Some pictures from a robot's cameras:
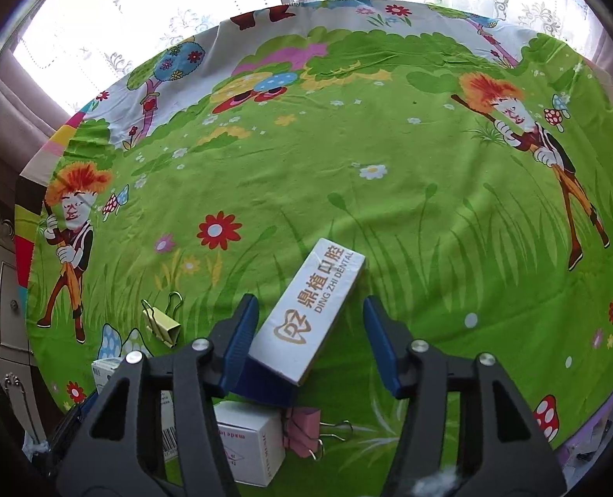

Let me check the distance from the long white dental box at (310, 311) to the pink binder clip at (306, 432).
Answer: 7.8 centimeters.
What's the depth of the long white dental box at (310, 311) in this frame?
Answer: 11.7 centimeters.
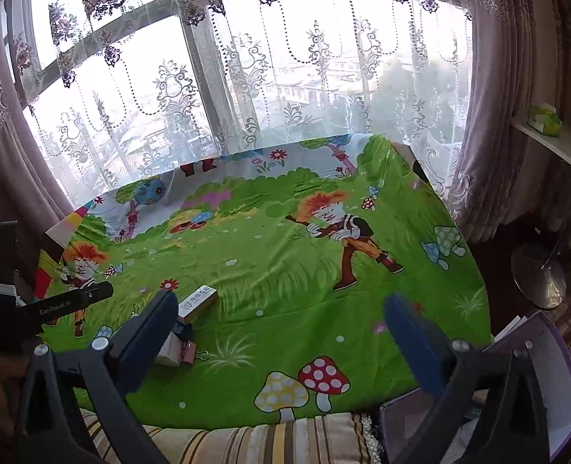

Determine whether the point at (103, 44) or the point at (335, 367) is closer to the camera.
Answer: The point at (335, 367).
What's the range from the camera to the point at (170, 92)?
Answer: 59.8 centimeters.
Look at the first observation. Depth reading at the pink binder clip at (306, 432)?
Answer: 11.1 centimeters.
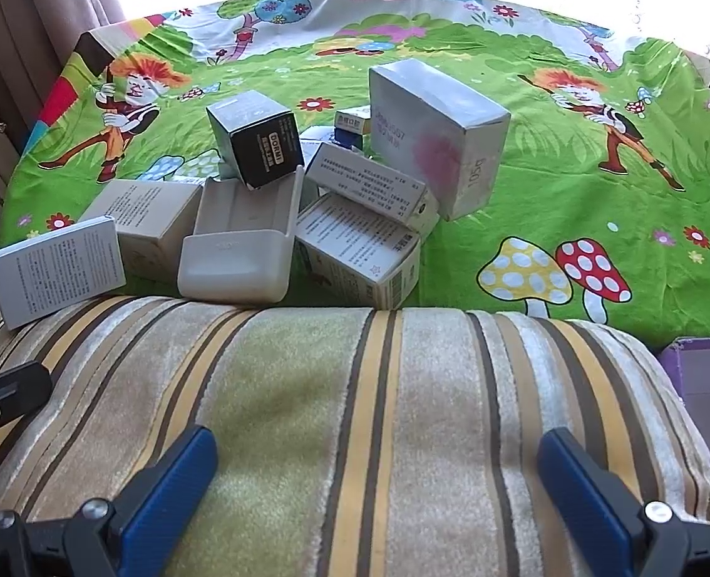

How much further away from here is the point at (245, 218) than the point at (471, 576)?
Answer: 14.8 centimeters.
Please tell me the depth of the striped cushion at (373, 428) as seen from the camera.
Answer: 11.0 centimeters.
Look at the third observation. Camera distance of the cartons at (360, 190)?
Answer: 20.8 centimeters.
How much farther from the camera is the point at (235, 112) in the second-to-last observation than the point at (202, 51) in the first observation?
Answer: 38.8 centimeters.
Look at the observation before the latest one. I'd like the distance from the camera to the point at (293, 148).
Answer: 67.2 centimeters.
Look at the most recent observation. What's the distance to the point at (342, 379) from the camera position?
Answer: 12.5 centimeters.
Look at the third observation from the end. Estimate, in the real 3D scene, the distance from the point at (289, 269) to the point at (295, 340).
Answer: 5.8 centimeters.
